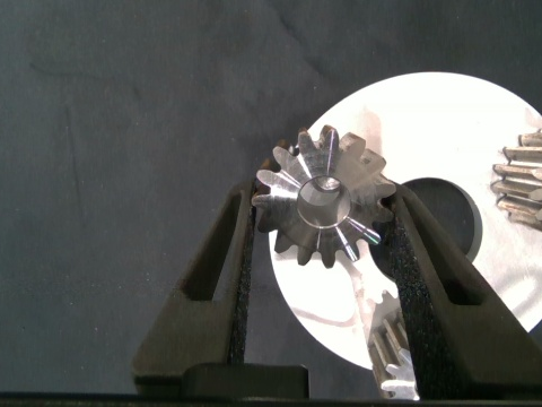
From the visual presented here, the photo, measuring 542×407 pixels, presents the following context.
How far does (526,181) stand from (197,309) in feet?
0.429

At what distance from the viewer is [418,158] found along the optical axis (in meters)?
0.152

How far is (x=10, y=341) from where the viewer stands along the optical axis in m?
0.186

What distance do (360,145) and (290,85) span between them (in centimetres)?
5.9

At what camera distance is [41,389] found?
7.45 inches

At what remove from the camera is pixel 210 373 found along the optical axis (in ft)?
0.201

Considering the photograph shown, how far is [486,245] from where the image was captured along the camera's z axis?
15.6cm

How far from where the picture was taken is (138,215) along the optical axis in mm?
171

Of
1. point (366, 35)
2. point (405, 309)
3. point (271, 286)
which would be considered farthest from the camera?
point (271, 286)

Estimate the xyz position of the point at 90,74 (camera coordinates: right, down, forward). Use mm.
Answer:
(-78, -56, 162)

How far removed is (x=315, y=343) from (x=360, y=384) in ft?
0.106

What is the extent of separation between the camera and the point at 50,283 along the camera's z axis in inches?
7.04

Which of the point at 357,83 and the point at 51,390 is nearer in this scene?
the point at 357,83

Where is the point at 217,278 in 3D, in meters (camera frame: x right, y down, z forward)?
(-0.013, 0.018, 0.090)

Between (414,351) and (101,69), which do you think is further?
(101,69)

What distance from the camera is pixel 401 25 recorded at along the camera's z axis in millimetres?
151

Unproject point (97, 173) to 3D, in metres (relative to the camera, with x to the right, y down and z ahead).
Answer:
(-0.078, -0.014, 0.169)

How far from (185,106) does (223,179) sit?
3.5 centimetres

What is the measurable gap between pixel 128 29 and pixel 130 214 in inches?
3.15

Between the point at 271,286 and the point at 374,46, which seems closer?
the point at 374,46

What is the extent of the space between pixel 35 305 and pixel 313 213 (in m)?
0.153

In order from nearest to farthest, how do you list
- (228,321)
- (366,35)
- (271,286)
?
(228,321) → (366,35) → (271,286)

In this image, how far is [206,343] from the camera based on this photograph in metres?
0.068
